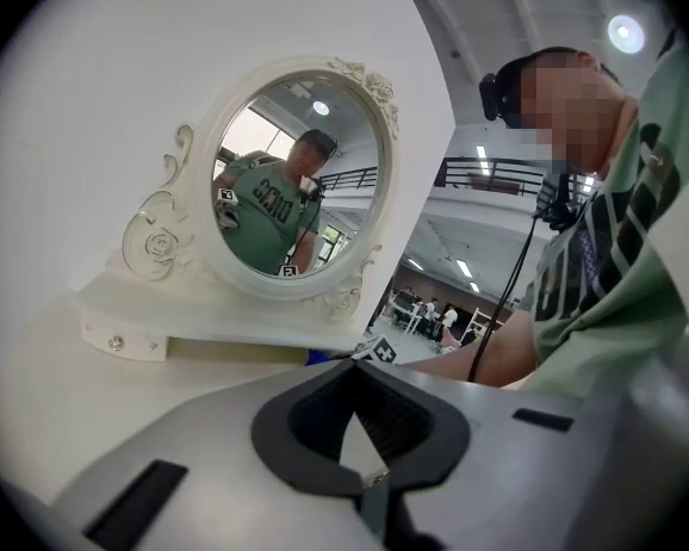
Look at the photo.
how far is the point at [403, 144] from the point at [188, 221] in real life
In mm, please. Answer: ~661 millimetres
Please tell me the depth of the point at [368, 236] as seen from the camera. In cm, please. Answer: ~57.4 centimetres
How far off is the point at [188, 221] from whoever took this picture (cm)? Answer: ~28.8 centimetres
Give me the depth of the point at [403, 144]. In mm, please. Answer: ~521 millimetres
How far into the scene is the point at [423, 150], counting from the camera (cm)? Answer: ~61.7 centimetres
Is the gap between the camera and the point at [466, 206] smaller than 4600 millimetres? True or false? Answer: true
